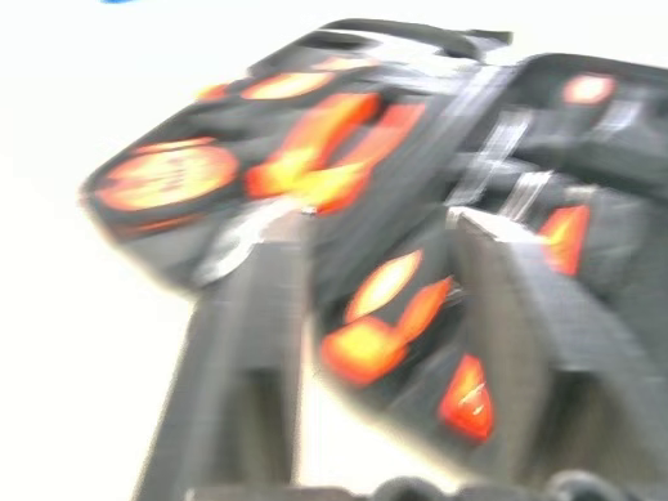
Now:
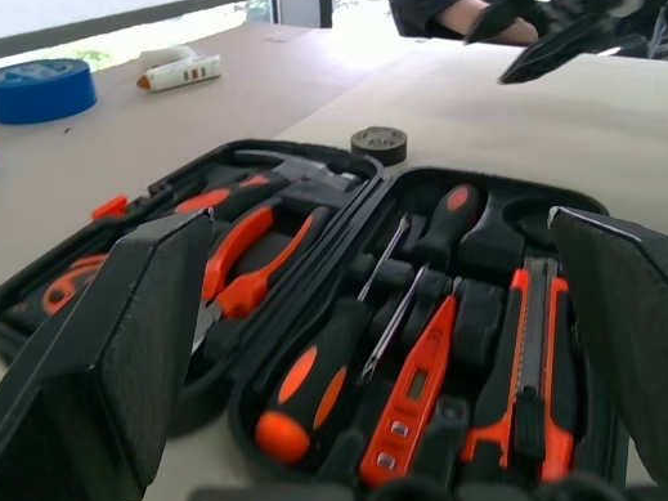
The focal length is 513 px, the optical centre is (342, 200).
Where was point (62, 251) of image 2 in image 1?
[158, 135]
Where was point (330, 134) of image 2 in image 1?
[443, 13]
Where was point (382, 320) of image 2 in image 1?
hidden
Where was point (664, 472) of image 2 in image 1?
on the gripper
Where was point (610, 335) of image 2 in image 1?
on the gripper
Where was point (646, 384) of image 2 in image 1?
on the gripper
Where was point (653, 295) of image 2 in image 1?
on the gripper
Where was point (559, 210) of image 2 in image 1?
on the gripper
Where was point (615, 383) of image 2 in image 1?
on the gripper
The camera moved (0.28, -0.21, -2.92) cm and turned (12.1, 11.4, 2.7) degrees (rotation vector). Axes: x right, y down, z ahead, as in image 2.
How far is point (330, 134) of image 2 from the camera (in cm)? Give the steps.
In image 1: (443, 13)
Lens distortion: small
Without the rotation = (443, 13) rotated by (-12.1, -11.4, -2.7) degrees = (331, 129)
Parallax in y = 129 - 134 = -5 px, too small to triangulate
Depth by eye ≈ 49.8 cm
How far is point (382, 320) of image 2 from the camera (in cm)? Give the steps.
In image 1: hidden, so can't triangulate
Depth by eye ≈ 24.1 cm
